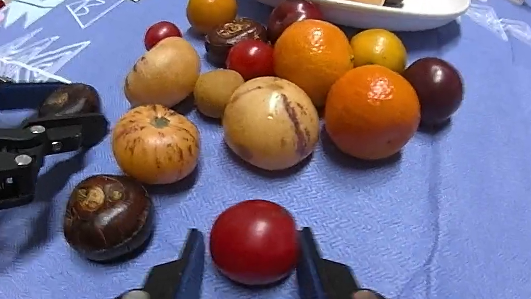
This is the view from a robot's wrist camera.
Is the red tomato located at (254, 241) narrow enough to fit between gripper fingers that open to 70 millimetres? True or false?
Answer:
true
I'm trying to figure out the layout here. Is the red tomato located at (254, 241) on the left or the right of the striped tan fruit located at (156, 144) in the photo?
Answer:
right
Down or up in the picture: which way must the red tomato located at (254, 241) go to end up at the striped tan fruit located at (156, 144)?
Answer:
up
